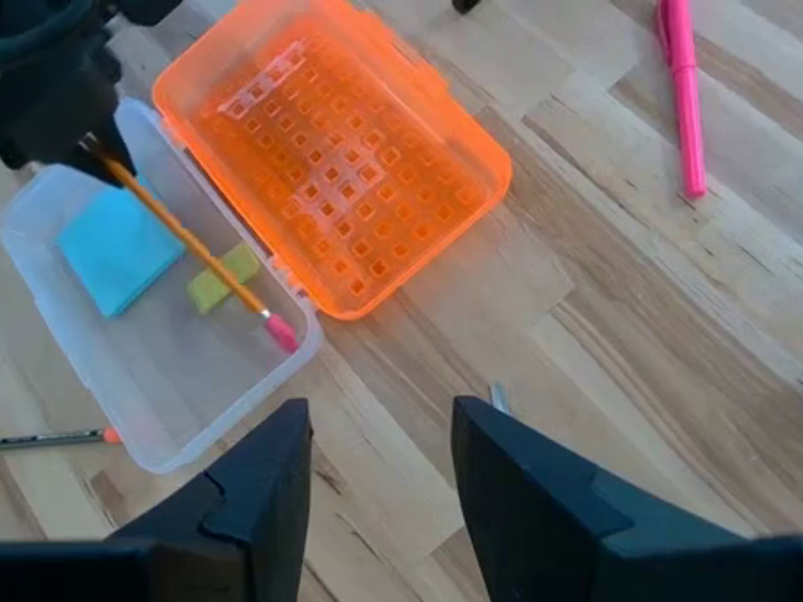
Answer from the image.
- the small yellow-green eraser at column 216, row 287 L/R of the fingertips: left
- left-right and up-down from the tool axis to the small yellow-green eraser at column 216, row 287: left: 3.4in; down: 2.1in
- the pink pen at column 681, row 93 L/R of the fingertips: right
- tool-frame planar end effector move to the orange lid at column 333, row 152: left: 0.4in; up: 1.1in
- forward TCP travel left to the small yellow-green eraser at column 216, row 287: 10.2in
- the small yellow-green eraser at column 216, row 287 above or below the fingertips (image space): above
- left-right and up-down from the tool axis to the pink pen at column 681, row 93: right: 7.3in; up: 2.5in
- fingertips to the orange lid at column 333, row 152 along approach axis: 11.5in
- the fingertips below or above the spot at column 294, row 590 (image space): above
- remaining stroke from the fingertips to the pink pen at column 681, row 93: 10.1in
